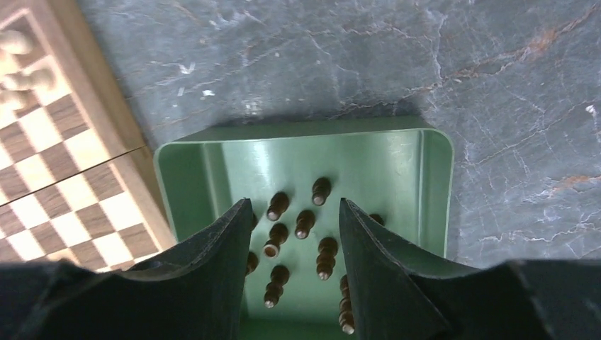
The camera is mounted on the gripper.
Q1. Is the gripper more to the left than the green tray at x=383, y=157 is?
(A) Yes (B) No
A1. A

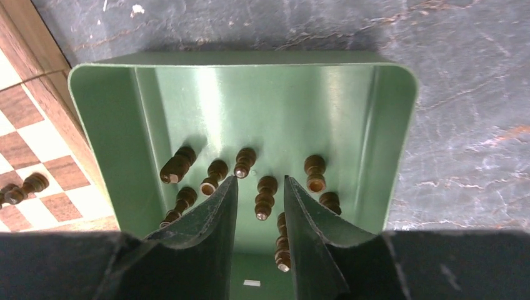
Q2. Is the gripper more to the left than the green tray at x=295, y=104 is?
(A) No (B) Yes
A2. B

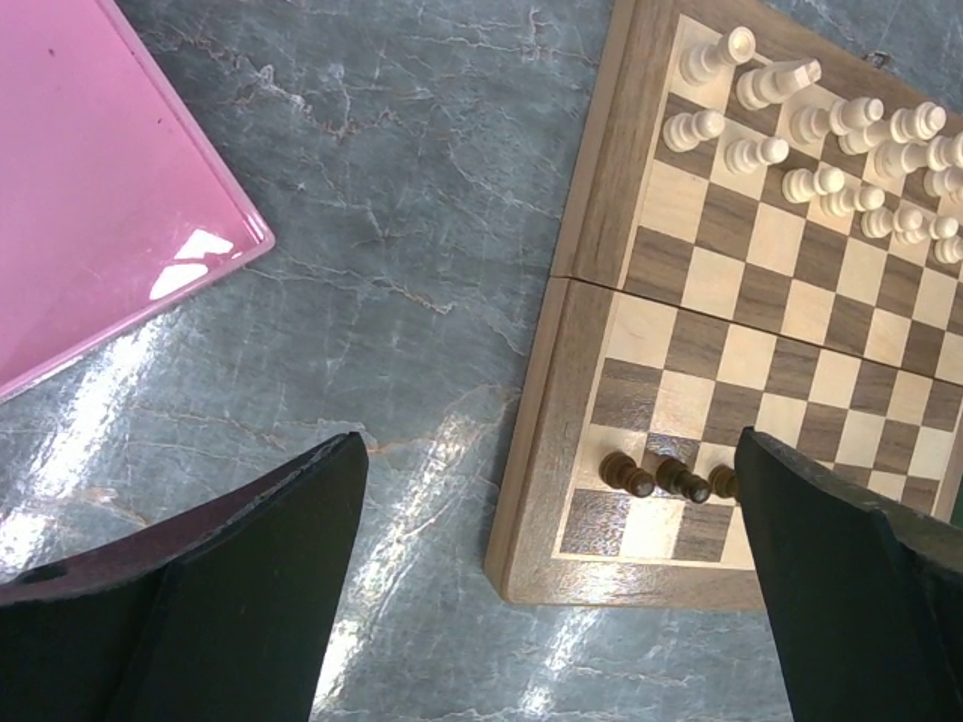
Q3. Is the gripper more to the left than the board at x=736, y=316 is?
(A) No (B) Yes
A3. B

